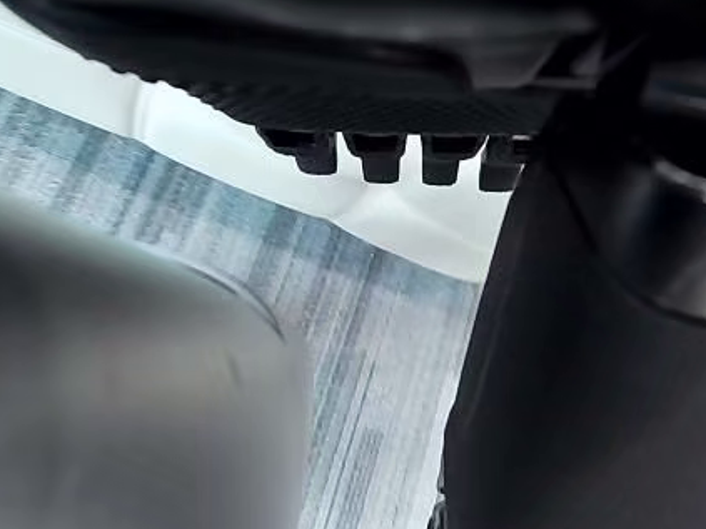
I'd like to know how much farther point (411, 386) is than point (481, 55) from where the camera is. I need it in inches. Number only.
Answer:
24.7
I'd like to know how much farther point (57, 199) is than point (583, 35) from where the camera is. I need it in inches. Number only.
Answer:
21.5
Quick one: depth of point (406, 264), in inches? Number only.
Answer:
26.6
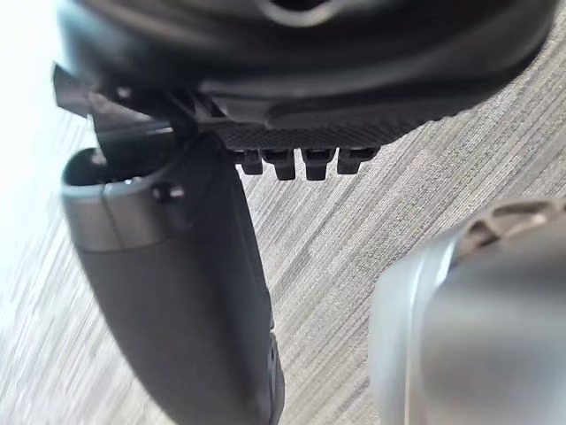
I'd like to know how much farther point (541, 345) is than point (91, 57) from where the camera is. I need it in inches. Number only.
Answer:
3.1
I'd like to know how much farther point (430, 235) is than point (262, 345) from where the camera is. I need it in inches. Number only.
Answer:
17.5
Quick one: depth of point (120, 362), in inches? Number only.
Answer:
36.2
